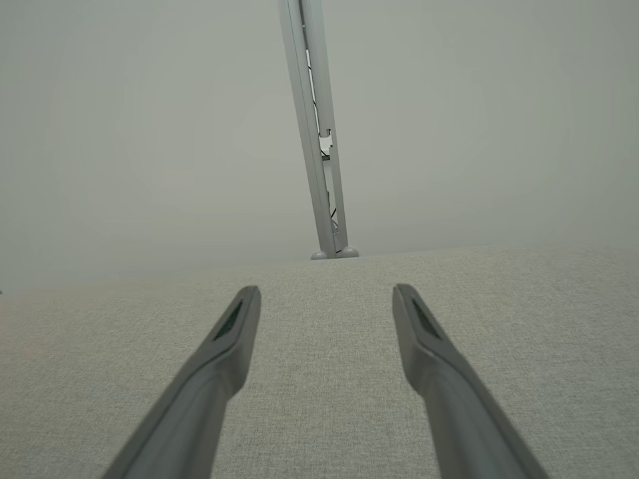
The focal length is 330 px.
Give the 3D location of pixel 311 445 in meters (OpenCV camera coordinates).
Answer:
(-0.006, 0.134, 0.203)

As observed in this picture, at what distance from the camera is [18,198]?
79.4 centimetres

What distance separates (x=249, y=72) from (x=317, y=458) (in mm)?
649

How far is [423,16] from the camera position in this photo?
1.927 ft

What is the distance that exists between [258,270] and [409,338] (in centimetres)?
39.3

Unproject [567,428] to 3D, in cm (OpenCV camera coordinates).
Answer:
(15.6, 11.9, 19.3)

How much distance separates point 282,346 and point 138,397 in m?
0.125

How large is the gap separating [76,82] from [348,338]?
0.761 m

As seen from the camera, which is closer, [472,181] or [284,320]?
[284,320]

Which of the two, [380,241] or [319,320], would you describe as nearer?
[319,320]

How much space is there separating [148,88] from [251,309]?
73.1 cm

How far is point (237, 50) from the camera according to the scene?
62.9 centimetres

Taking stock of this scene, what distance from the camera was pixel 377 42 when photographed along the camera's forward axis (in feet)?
1.998

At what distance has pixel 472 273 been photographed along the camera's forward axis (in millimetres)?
378

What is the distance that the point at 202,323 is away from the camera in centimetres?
34.6

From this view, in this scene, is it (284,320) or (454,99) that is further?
(454,99)

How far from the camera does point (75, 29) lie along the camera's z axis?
0.630 m

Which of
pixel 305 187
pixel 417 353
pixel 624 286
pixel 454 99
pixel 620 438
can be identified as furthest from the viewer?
pixel 305 187

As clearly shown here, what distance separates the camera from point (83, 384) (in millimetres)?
282

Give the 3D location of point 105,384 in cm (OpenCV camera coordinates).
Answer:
(-19.2, 12.9, 28.0)

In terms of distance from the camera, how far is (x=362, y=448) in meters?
0.197

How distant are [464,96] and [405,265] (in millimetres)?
403

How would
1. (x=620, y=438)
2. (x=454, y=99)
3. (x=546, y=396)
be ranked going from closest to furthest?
(x=620, y=438), (x=546, y=396), (x=454, y=99)
